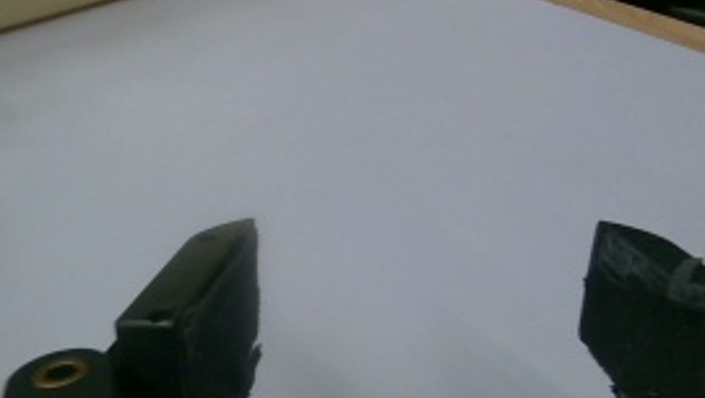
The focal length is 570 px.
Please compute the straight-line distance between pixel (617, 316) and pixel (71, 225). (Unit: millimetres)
221
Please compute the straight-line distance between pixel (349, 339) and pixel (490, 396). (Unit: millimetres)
51
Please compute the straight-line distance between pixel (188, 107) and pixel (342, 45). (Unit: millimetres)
113
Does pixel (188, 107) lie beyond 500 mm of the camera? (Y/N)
N
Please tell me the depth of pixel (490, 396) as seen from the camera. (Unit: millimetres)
180
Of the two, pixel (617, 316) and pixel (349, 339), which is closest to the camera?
pixel (617, 316)
